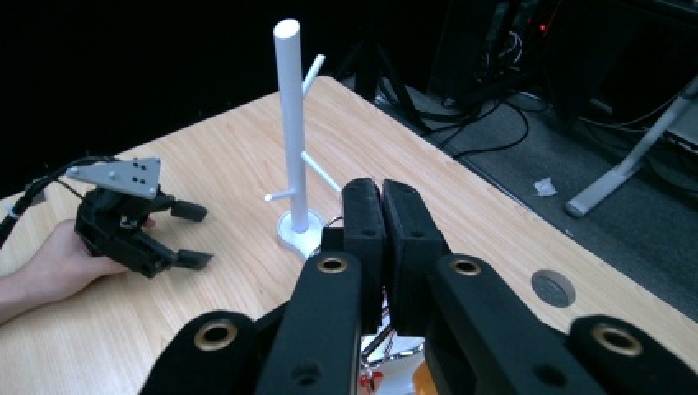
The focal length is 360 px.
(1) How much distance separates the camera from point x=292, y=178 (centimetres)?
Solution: ~37.7 centimetres
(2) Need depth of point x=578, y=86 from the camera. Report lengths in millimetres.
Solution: ~1406 millimetres
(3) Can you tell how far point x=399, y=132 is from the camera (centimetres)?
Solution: ~60.2 centimetres
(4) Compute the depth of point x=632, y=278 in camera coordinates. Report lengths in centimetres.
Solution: ~117.8 centimetres
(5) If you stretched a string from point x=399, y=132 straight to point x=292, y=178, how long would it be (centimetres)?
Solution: ~28.2 centimetres
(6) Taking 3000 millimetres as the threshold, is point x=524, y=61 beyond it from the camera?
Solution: no
